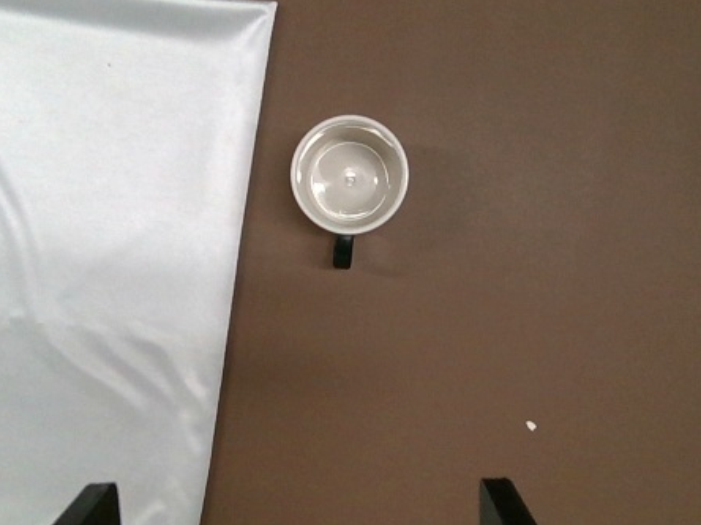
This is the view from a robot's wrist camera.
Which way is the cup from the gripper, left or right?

The lateral correction needed for the cup is to the right.

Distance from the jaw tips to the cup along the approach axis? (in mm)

Along the tool axis, the cup sits beyond the tool tip by 422 mm.

